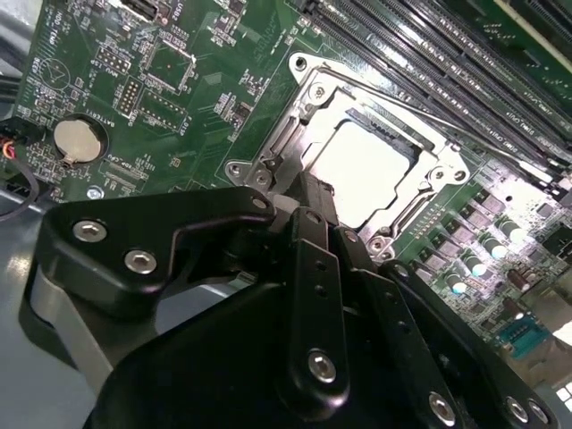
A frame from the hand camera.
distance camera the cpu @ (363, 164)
~6.4 in
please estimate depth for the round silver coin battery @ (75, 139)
~6.1 in
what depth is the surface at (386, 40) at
~5.7 in
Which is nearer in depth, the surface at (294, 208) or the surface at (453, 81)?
the surface at (294, 208)
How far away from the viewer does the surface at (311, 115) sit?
~6.1 in
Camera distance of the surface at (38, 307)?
~2.9 in
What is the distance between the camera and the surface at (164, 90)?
~6.0 in
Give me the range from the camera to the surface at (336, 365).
~2.6 in
